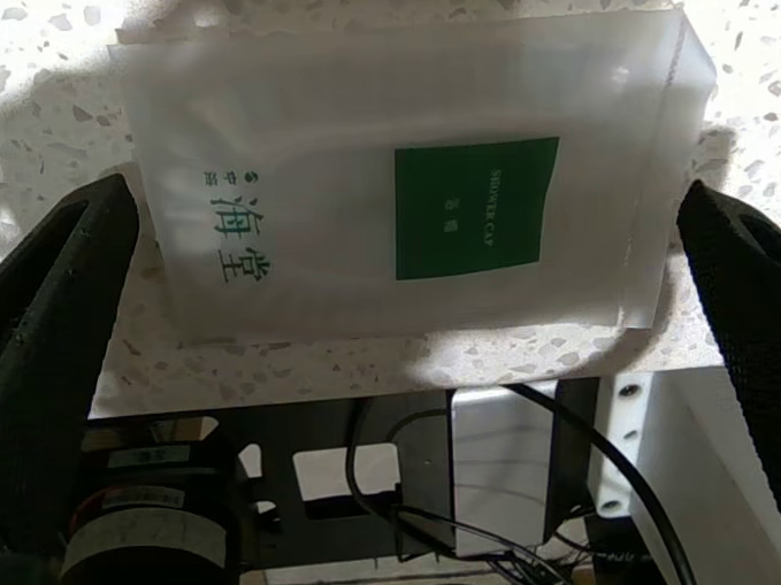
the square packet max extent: 98 millimeters
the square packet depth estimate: 132 millimeters
